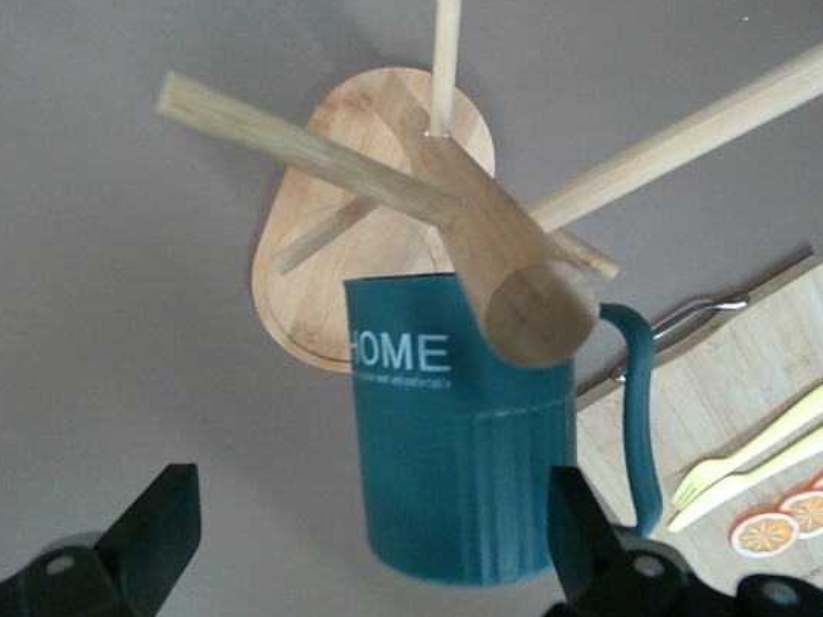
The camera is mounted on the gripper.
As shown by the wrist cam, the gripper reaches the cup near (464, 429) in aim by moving up.
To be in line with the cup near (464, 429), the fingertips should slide 2.6 cm right.
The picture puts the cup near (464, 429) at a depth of 17.4 cm.
